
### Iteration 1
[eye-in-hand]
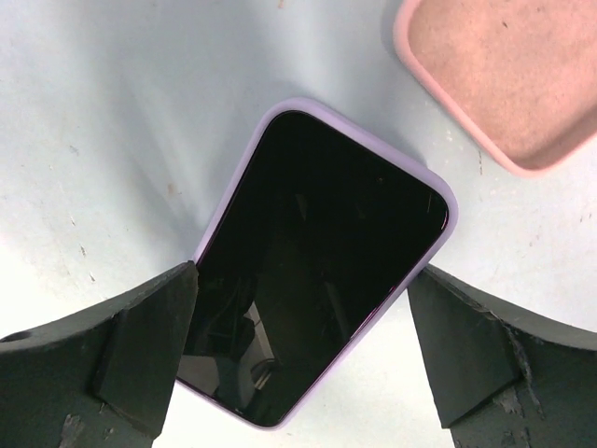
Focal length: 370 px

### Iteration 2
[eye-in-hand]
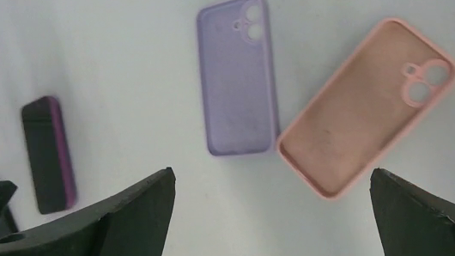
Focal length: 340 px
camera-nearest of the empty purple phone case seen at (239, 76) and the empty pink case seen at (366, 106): the empty pink case
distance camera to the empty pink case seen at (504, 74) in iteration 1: 11.8 centimetres
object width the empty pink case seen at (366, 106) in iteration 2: 7.5 centimetres
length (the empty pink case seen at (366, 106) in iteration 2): 15.1 centimetres
